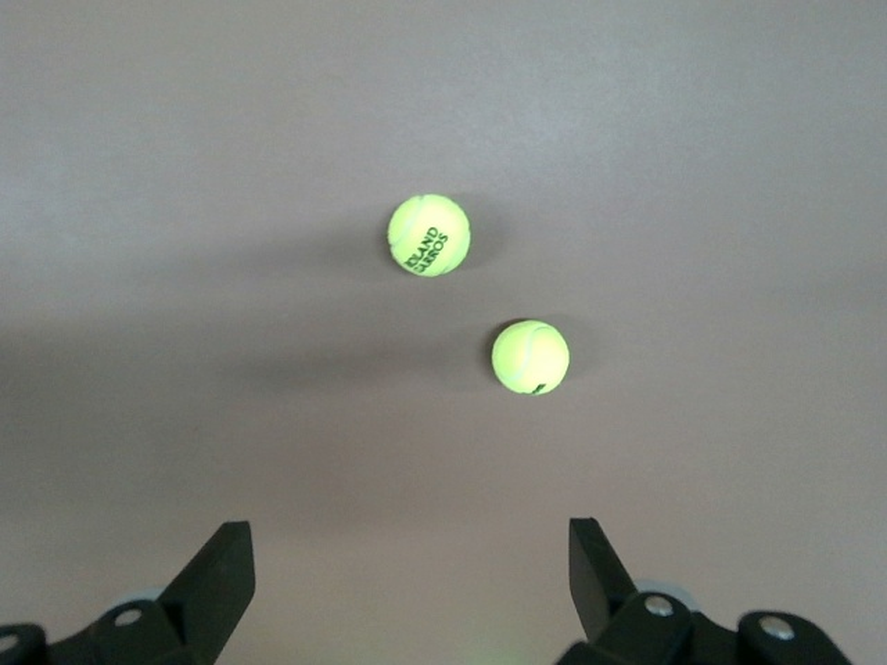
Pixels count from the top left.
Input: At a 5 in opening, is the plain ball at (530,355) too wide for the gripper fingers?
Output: No
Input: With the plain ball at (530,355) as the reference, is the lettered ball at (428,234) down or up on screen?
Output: Up
